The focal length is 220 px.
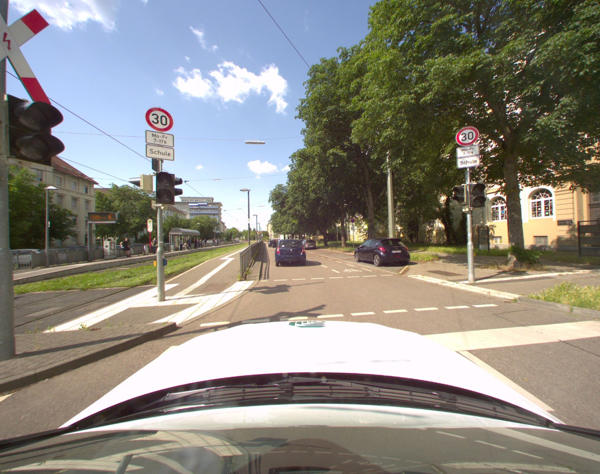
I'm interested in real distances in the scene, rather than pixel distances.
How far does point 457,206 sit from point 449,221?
7078mm

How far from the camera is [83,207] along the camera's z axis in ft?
156

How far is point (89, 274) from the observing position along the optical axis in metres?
10.7

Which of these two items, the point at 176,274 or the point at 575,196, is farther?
the point at 575,196

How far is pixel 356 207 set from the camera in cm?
2894

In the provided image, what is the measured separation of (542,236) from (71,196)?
7097 centimetres

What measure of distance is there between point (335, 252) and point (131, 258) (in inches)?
685

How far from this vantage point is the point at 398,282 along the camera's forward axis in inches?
288

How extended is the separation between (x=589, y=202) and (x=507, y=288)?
17.2 meters

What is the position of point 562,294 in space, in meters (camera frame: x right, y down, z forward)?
(5.32, 1.20, 4.62)

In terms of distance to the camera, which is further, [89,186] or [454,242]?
[89,186]

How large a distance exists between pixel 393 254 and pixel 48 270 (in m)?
17.0

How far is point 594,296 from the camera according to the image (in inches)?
171

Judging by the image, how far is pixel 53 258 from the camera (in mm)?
13256

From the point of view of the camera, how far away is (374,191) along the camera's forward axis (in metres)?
22.1

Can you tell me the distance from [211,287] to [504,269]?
10.8 meters

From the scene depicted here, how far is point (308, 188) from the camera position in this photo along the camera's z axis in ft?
65.6

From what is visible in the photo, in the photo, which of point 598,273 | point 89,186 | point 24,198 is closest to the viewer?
point 598,273

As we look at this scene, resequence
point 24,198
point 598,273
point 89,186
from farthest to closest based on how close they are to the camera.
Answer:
1. point 89,186
2. point 24,198
3. point 598,273

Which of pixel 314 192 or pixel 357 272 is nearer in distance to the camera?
pixel 357 272

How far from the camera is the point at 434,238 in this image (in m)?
37.6

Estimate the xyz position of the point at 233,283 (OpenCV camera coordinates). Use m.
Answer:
(-2.36, 1.58, 7.51)

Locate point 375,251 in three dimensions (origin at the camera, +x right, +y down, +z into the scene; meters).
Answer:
(3.61, 0.80, 11.39)
